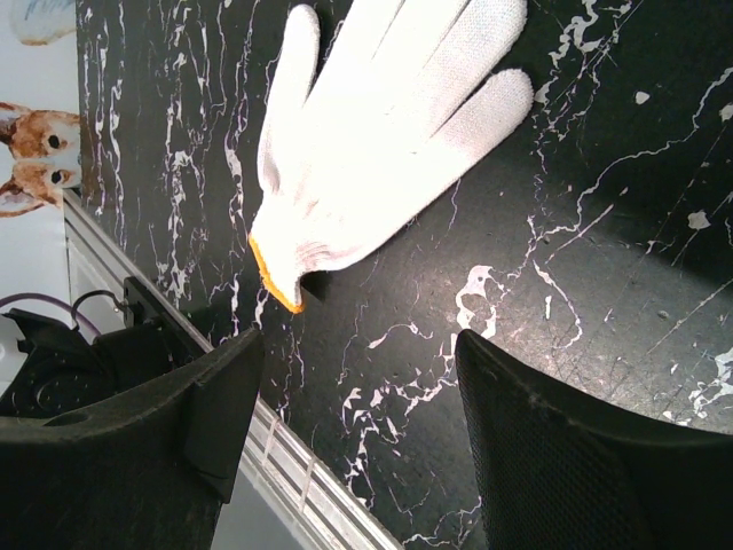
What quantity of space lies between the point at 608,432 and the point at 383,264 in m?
0.20

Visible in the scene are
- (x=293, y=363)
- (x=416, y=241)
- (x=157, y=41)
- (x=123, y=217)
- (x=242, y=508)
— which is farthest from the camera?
(x=123, y=217)

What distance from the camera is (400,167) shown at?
231 millimetres

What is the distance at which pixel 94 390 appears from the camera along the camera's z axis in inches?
15.21

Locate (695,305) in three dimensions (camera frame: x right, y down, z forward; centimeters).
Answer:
(12.1, 0.9, 16.3)

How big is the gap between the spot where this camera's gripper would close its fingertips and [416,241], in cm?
10.4

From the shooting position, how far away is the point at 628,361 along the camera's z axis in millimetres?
182

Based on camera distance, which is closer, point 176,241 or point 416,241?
point 416,241

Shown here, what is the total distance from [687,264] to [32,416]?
44.5 centimetres

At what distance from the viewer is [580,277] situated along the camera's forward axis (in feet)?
0.62

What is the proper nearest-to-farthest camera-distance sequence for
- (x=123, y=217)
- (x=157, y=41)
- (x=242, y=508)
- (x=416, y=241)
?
(x=416, y=241)
(x=157, y=41)
(x=242, y=508)
(x=123, y=217)

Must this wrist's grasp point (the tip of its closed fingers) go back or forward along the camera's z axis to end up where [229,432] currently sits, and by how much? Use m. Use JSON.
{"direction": "back", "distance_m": 0.039}

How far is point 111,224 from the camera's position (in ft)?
1.72

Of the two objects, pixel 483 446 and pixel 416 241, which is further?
pixel 416 241

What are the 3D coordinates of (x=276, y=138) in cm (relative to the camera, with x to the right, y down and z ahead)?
(-5.8, -9.0, 28.6)

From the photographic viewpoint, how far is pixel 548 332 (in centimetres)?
20.2

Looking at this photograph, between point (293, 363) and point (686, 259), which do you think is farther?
point (293, 363)

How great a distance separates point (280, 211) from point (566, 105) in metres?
0.18

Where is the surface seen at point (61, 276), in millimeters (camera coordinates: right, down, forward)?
(-464, -5, 675)

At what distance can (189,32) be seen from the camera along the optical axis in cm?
34.4

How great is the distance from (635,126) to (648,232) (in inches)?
1.56

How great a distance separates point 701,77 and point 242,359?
17.4cm

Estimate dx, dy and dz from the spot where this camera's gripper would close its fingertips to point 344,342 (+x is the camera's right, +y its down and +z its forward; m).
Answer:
(-0.013, 0.021, 0.146)

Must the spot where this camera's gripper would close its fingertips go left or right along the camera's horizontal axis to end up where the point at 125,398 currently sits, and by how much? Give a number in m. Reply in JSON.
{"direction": "left", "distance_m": 0.044}

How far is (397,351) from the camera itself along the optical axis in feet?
0.87

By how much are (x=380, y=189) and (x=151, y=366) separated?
314 millimetres

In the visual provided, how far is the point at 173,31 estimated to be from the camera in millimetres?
358
